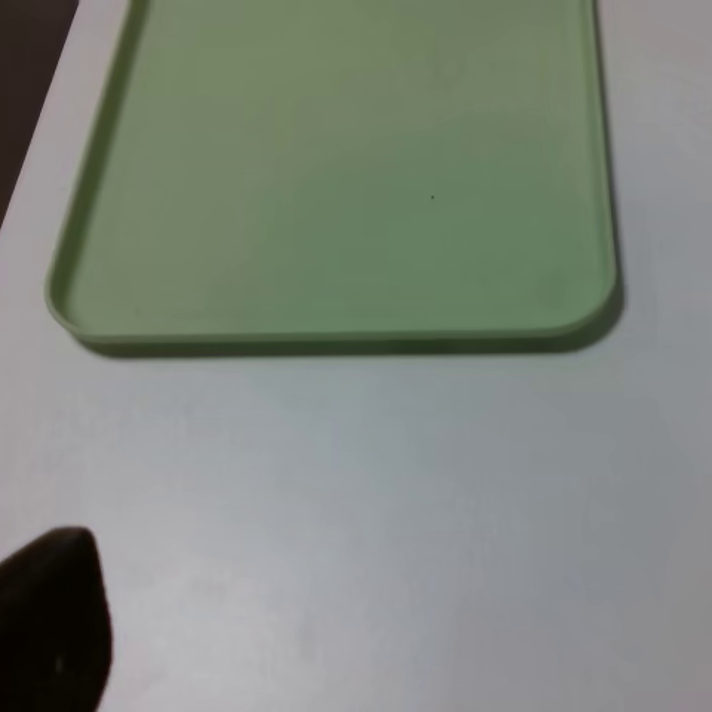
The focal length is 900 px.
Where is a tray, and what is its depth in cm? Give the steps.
Pixel: (333, 178)
Opposite edges: (80, 178), (608, 178)
Size in pixels = 608 − 80 = 528 px
Physical size ≈ 24.3 cm
Distance from the camera = focal length × physical size / size in pixels = 900 × 24.3 / 528 = 41.4 cm
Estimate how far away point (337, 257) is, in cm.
39.6
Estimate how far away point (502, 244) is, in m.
0.396
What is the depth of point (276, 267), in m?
0.395
